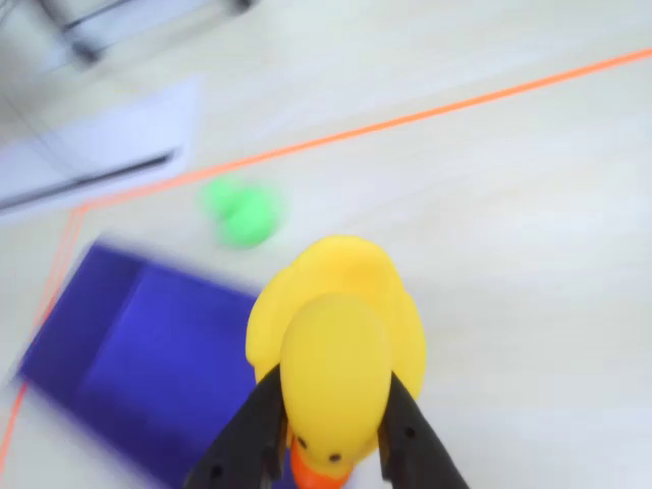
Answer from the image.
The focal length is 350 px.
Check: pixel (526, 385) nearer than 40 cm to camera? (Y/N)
Y.
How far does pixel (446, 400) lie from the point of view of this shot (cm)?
20 cm.
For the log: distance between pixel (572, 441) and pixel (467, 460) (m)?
0.05 m.
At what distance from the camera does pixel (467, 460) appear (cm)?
18 cm.
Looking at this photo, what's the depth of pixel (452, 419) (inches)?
8 in.
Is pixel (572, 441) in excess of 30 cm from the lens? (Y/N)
N.
